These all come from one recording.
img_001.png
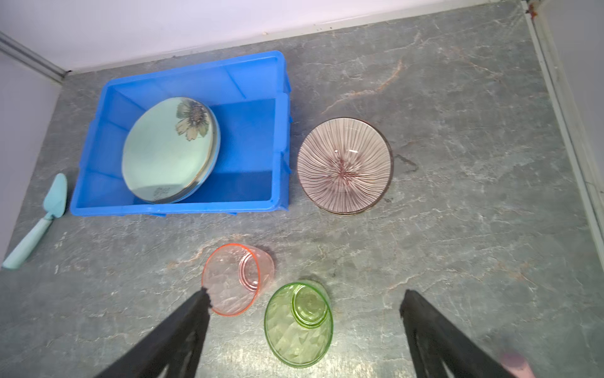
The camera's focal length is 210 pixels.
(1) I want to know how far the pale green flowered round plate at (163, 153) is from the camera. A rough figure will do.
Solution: about 41cm
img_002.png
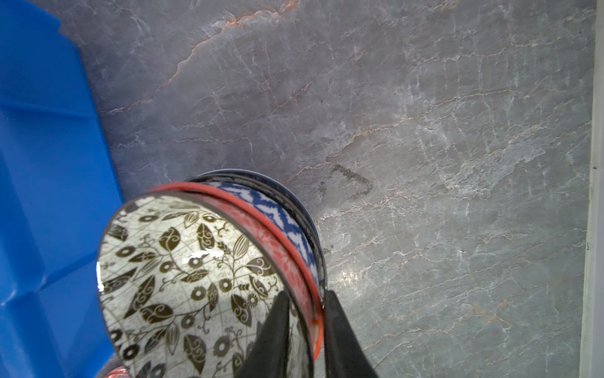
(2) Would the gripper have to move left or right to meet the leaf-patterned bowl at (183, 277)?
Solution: left
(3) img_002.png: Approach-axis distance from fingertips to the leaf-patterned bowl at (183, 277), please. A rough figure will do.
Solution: about 3cm
